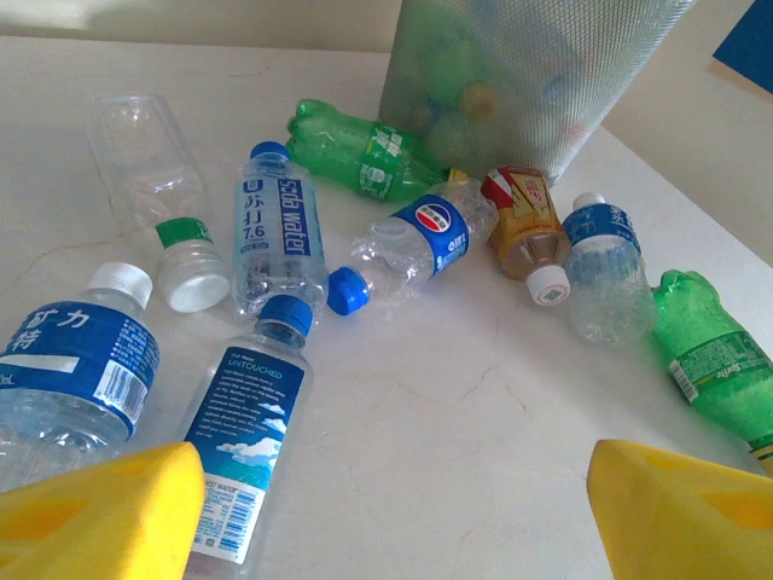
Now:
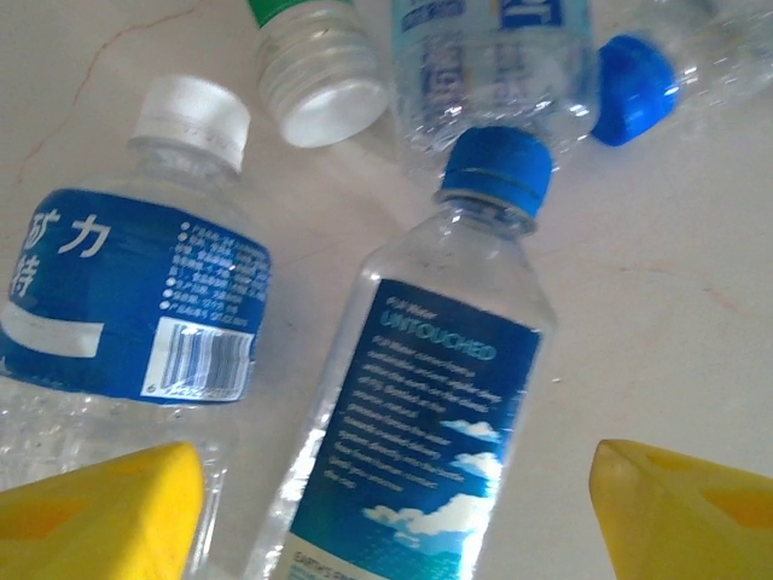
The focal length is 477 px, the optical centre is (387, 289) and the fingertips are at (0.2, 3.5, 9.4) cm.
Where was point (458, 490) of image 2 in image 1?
[265, 435]
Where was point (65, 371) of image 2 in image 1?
[53, 379]
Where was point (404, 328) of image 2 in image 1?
[239, 365]
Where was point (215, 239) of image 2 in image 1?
[140, 330]
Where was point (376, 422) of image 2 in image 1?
[224, 406]
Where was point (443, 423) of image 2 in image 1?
[258, 404]
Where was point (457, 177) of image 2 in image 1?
[266, 315]
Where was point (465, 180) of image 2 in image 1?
[270, 316]
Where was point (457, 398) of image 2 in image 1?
[264, 393]
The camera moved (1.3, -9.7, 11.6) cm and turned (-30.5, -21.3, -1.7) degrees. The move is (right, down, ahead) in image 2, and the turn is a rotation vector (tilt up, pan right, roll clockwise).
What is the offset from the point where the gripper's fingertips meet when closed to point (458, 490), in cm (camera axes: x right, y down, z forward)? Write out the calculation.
Match in image 1: (265, 435)
Lens distortion: small
Without the rotation = (265, 435) rotated by (30.5, 21.3, 1.7) degrees = (450, 170)
Parallax in y = 170 - 490 = -320 px
Pixels from centre = 170 - 289 = -119 px
Depth = (focal length · move down - pixels from centre · move ahead) / parallax = (477 · (-9.7) - (-119) · 11.6) / (-320) = (-4626.9 - (-1380.4)) / (-320) = -3246.5 / (-320) = 10.1 cm
Right of the camera = (x - centre x) · depth / focal length = (458 - 387) · 10.1 / 477 = 1.5 cm
Down from the camera = (y - centre y) · depth / focal length = (490 - 289) · 10.1 / 477 = 4.3 cm
Offset = (right, down, depth) - fingertips = (1.5, 4.3, 10.1) - (0.2, 3.5, 9.4) = (1.3, 0.8, 0.7) cm
If I closed now, would that point be between the fingertips? maybe
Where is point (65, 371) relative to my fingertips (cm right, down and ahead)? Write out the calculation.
Match in image 1: (53, 379)
Lens distortion: small
Without the rotation = (53, 379) rotated by (30.5, 21.3, 1.7) degrees = (266, 114)
Parallax in y = 114 - 371 = -257 px
Pixels from centre = 114 - 289 = -175 px
Depth = (focal length · move down - pixels from centre · move ahead) / parallax = (477 · (-9.7) - (-175) · 11.6) / (-257) = (-4626.9 - (-2030)) / (-257) = -2596.9 / (-257) = 10.1 cm
Right of the camera = (x - centre x) · depth / focal length = (65 - 387) · 10.1 / 477 = -6.8 cm
Down from the camera = (y - centre y) · depth / focal length = (371 - 289) · 10.1 / 477 = 1.7 cm
Offset = (right, down, depth) - fingertips = (-6.8, 1.7, 10.1) - (0.2, 3.5, 9.4) = (-7.0, -1.8, 0.7) cm
If I closed now, would that point be between the fingertips? no
